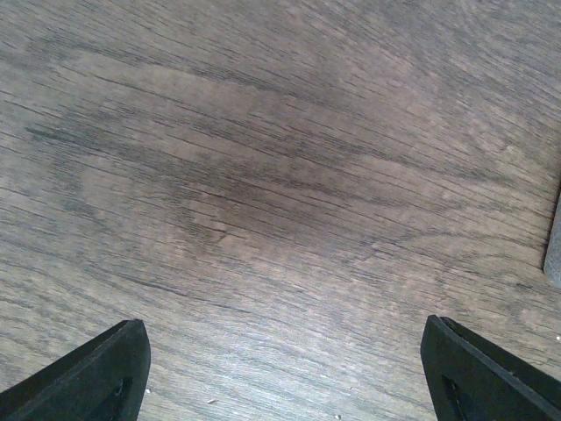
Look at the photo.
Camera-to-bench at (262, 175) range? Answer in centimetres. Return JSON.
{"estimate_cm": 13.4}
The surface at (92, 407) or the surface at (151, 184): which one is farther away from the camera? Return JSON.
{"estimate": "surface at (151, 184)"}
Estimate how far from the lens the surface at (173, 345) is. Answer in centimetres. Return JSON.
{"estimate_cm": 13.6}
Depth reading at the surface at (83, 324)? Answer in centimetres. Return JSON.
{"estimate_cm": 13.0}
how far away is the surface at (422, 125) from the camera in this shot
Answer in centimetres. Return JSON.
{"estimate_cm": 14.1}
